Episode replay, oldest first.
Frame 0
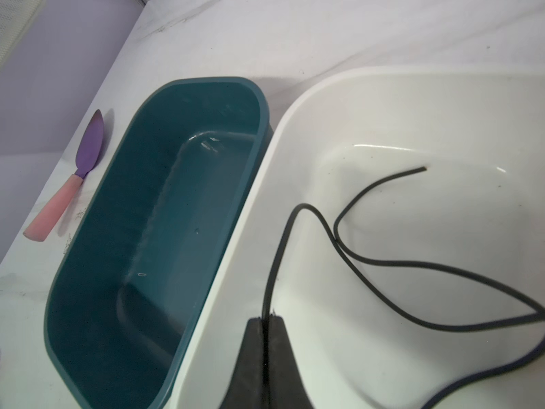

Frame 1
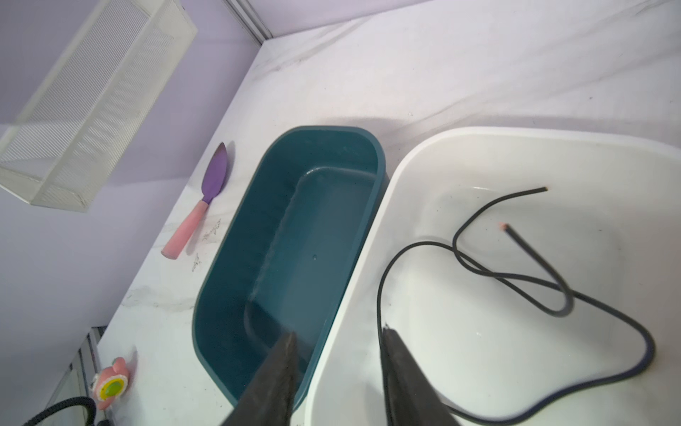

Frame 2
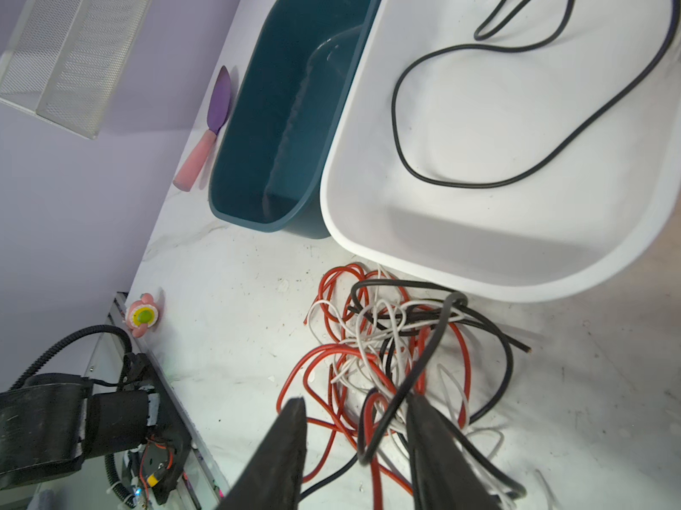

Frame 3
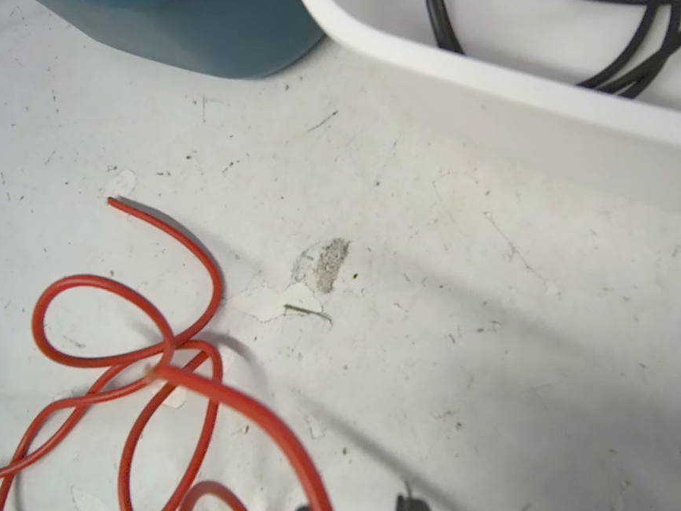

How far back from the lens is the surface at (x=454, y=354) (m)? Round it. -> ~0.16 m
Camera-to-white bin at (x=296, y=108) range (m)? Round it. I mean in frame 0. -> ~0.15 m
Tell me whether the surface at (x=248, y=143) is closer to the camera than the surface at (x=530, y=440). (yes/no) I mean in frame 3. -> No
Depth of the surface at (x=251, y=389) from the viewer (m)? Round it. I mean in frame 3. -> ~0.18 m
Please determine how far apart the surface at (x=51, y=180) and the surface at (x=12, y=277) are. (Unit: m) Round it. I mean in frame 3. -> ~0.04 m
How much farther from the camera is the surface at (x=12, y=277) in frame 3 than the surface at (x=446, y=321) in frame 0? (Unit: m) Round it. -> 0.09 m
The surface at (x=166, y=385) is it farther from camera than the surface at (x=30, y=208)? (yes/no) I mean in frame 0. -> No
